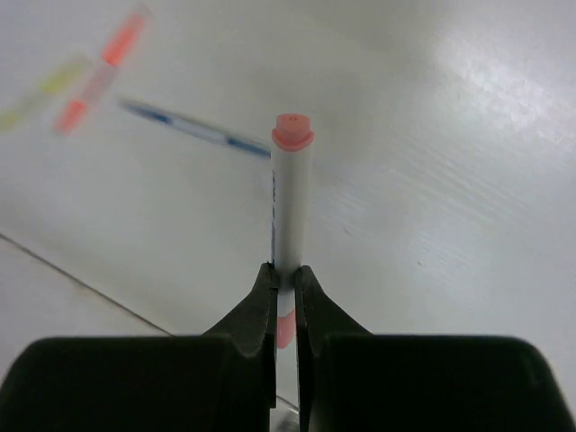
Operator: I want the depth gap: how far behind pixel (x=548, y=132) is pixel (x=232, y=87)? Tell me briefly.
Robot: The difference in camera distance, pixel (x=232, y=87) minus pixel (x=548, y=132), is 0.042 metres.
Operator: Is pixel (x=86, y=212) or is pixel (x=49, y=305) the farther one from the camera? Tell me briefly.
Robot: Out of pixel (x=86, y=212) and pixel (x=49, y=305), the one further from the camera is pixel (x=49, y=305).
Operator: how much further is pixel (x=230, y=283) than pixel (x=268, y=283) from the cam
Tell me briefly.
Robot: The range offset of pixel (x=230, y=283) beyond pixel (x=268, y=283) is 0.227 metres.
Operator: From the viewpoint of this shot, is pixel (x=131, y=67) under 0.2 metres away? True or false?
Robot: false
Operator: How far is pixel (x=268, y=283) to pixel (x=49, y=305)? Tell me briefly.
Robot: A string stretched from pixel (x=268, y=283) to pixel (x=49, y=305) would measure 0.439 metres.
